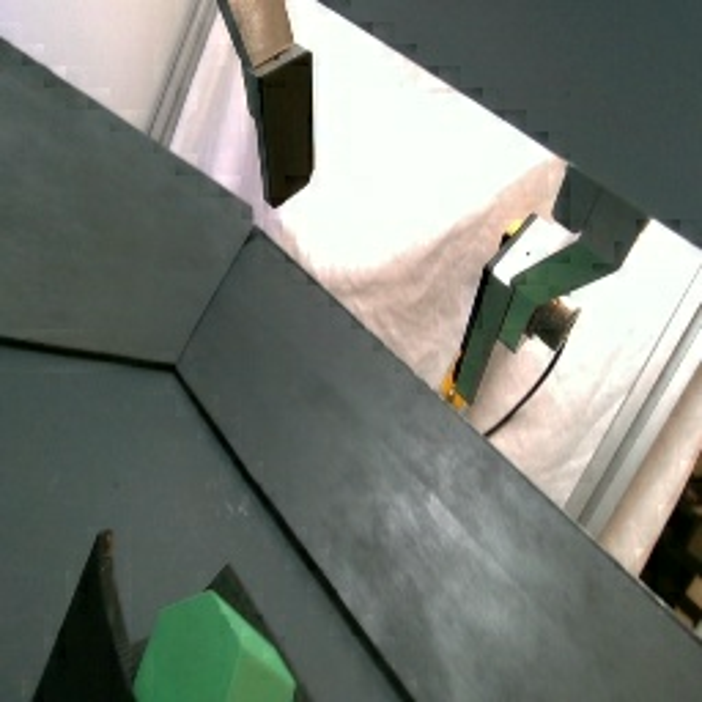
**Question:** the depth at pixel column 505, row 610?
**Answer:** 0.367 m

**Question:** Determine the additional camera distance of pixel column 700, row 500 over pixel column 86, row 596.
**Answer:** 3.035 m

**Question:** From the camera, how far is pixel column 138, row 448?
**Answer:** 0.371 m

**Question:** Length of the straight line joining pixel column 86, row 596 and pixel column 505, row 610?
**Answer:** 0.323 m

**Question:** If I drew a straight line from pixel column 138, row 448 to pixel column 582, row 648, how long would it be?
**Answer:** 0.396 m

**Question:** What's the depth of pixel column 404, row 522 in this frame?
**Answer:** 0.406 m

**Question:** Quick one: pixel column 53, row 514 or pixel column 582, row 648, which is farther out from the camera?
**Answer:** pixel column 582, row 648

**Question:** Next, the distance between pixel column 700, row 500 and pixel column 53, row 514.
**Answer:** 4.193 m

